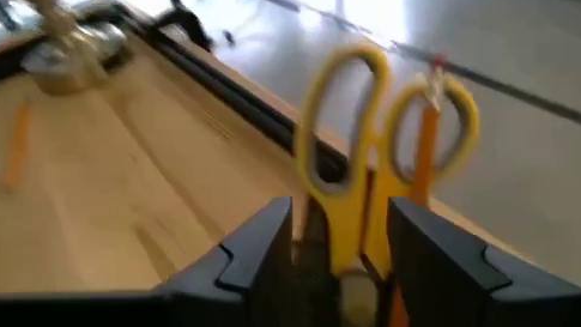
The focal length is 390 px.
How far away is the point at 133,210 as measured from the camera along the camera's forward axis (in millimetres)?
334

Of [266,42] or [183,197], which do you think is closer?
[183,197]

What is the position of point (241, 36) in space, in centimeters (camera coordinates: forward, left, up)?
(237.2, 29.9, 78.2)

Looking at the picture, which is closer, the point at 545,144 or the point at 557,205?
the point at 557,205

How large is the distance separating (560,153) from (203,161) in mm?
1426

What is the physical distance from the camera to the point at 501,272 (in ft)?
0.209

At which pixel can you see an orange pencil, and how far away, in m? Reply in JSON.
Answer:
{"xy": [424, 150], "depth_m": 0.160}

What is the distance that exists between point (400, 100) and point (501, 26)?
7.242ft

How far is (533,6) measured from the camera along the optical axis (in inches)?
80.94

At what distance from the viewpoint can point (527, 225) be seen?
3.851ft

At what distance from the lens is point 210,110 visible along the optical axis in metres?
0.418

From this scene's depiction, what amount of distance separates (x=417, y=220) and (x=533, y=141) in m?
1.571

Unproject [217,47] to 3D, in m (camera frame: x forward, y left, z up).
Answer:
(2.335, 0.438, 0.702)

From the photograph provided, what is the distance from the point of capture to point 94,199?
0.351 metres

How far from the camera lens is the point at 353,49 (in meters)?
0.164

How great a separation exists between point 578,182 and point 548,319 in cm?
151.1

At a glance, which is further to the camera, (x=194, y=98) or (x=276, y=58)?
(x=276, y=58)

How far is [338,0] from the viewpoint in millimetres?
2513
